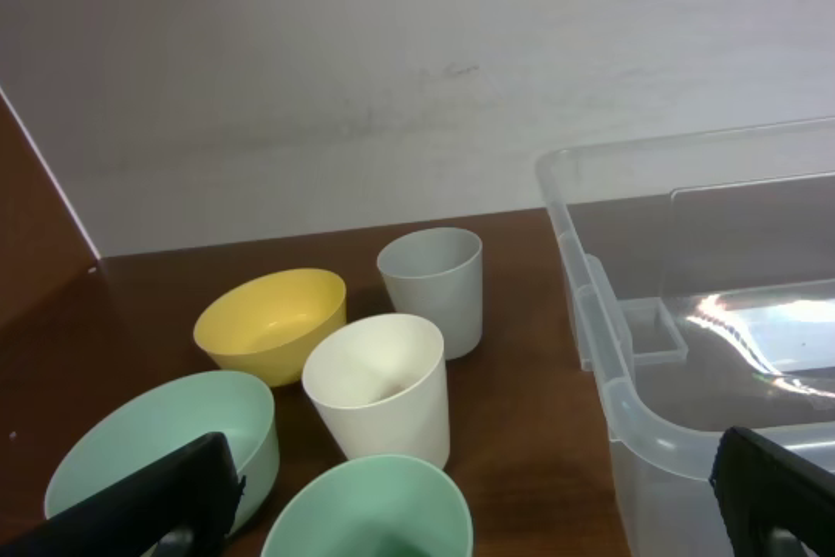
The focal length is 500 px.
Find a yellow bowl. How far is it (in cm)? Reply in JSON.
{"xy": [260, 327], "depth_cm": 44.4}
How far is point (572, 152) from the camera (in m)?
0.332
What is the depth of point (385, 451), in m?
0.256
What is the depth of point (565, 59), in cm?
53.9
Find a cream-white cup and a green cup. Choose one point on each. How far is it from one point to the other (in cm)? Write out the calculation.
Cream-white cup: at (374, 369), depth ~ 30.9 cm
Green cup: at (381, 508), depth ~ 21.5 cm
Difference across the image ~ 4.9 cm
Depth difference = 30.9 - 21.5 = 9.4 cm
Distance = sqrt(difference across the image**2 + depth difference**2) = sqrt(4.9**2 + 9.4**2) = 10.6 cm
